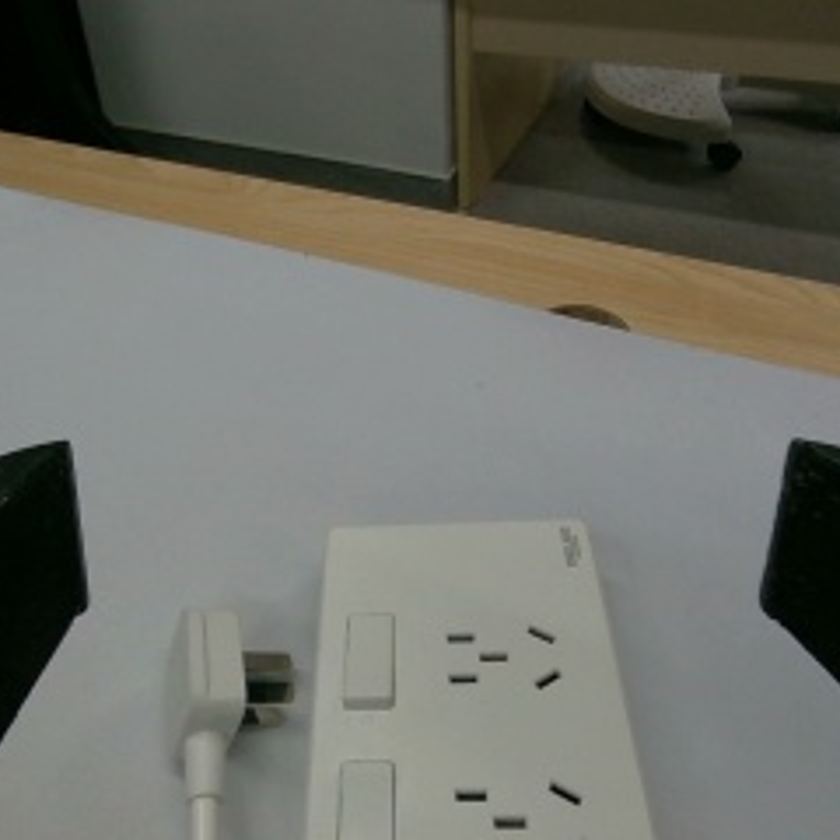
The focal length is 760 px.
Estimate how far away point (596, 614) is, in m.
0.22
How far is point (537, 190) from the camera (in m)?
1.65
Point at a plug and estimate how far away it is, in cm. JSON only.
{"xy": [215, 680], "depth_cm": 21.0}
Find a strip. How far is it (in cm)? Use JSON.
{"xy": [470, 698], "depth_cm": 20.9}
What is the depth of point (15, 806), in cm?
22.4
